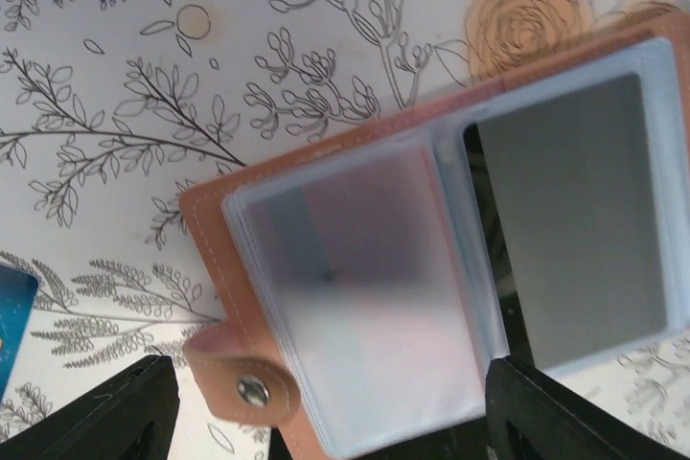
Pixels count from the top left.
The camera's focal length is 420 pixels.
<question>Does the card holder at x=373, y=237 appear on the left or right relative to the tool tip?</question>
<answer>Right</answer>
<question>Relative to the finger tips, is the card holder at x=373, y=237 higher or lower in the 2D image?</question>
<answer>Higher</answer>
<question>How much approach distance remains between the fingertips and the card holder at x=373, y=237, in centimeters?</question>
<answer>About 3.7 cm</answer>
